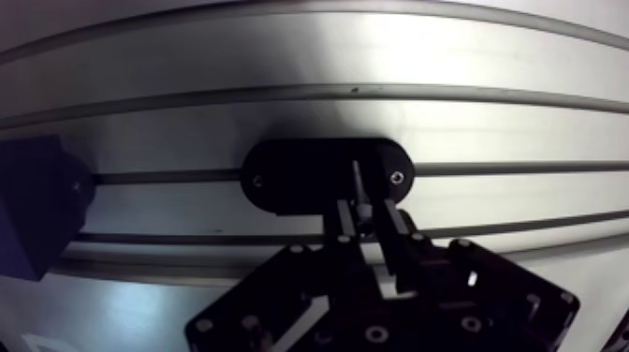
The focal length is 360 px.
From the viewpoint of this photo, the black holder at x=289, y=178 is 0.206 metres away.
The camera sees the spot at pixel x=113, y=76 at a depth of 0.192 metres.
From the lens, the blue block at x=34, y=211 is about 0.179 metres away.
